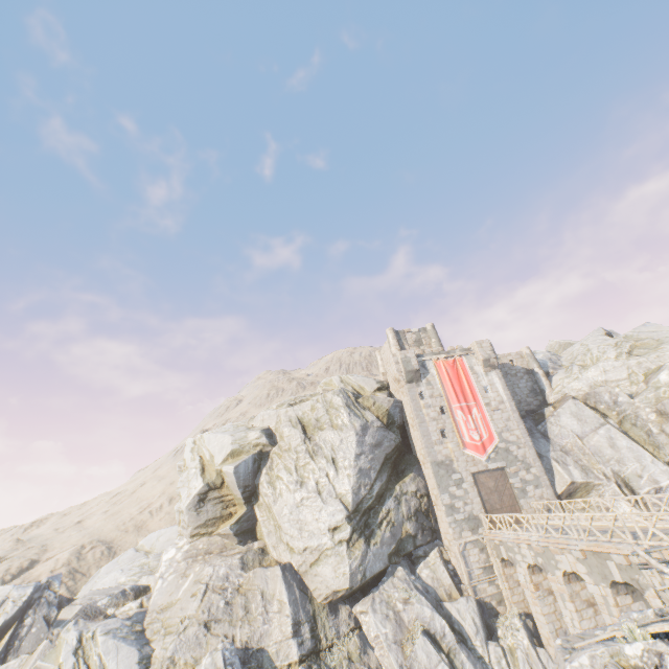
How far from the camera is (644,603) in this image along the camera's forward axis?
1474 centimetres

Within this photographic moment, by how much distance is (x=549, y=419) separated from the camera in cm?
3039

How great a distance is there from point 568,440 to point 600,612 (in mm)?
14329

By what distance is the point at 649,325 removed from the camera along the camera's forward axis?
34.1 metres

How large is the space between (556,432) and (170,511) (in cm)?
4973

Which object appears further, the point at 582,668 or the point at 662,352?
the point at 662,352

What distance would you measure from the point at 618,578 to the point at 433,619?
10661 mm

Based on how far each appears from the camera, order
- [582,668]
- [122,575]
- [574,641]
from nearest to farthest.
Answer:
1. [582,668]
2. [574,641]
3. [122,575]

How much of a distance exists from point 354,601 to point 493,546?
10.2 meters

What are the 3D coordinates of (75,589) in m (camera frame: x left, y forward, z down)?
(24.24, 31.34, 23.85)

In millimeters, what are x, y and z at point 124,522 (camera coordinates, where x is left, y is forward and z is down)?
(29213, 46625, 26154)

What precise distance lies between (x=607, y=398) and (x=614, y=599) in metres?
20.4

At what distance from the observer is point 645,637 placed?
6152mm

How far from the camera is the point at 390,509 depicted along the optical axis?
24.5 meters

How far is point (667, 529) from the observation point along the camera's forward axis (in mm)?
14875

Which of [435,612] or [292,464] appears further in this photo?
[292,464]

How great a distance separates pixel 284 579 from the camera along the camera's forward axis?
71.1 feet

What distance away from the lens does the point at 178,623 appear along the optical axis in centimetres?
1972

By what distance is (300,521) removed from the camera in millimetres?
23672

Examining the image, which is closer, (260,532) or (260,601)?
(260,601)

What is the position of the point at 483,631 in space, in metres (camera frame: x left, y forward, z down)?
(-8.98, 20.17, 17.93)

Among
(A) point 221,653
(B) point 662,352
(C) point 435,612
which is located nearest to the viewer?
(A) point 221,653

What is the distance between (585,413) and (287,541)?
1063 inches
